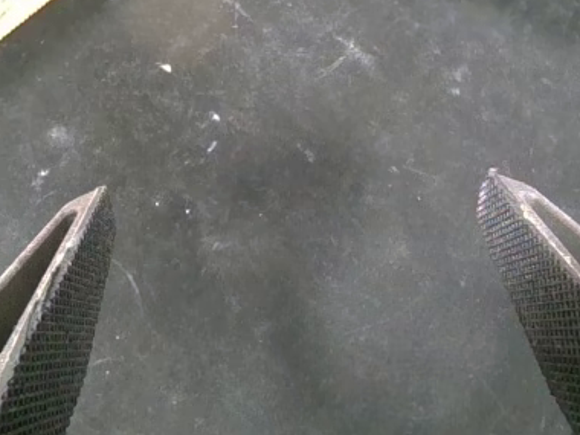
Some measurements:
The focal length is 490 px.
* **point (x=481, y=55) depth value:** 273mm
* **point (x=409, y=313) distance from lens:** 236mm
* **point (x=393, y=142) camera distance:** 254mm
* **est. distance point (x=393, y=142) to point (x=40, y=61):** 183mm
* **Euclidean point (x=409, y=313)–point (x=312, y=405):** 62mm
* **viewer distance to point (x=312, y=405):** 220mm
* **distance from camera to point (x=87, y=77):** 240mm
* **camera range to point (x=40, y=61):** 239mm
